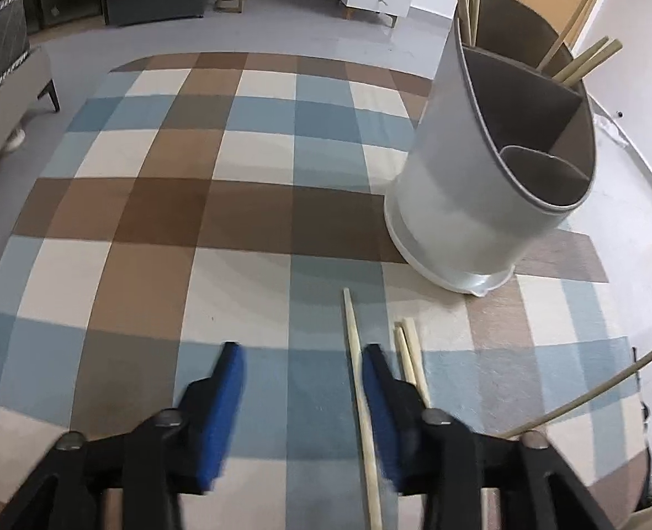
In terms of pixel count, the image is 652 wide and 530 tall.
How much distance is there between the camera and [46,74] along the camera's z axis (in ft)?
1.96

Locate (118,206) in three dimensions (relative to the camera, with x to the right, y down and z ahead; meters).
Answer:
(-0.150, -0.044, 0.213)

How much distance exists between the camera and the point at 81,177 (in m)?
0.22

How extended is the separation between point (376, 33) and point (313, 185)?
1.60 m

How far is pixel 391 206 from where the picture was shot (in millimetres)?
228

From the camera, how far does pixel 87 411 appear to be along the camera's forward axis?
0.462ft

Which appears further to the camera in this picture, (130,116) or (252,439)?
(130,116)

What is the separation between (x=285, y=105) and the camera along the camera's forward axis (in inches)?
12.14

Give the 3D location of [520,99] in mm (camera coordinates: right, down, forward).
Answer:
(115, -96, 158)

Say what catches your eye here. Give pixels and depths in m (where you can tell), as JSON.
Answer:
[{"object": "loose chopstick", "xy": [365, 436]}, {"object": "white utensil holder", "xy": [462, 182], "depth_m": 0.159}, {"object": "checked cloth", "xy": [147, 226], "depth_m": 0.209}]

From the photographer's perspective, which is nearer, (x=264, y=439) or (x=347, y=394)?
(x=264, y=439)

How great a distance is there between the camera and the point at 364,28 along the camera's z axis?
1.41 m

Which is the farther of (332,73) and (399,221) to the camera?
(332,73)

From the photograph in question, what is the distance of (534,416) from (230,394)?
215 millimetres

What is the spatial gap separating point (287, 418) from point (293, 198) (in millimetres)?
152

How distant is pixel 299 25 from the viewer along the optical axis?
1279 millimetres

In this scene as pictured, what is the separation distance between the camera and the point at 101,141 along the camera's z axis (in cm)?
24.4

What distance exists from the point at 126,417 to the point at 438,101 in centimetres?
23.6
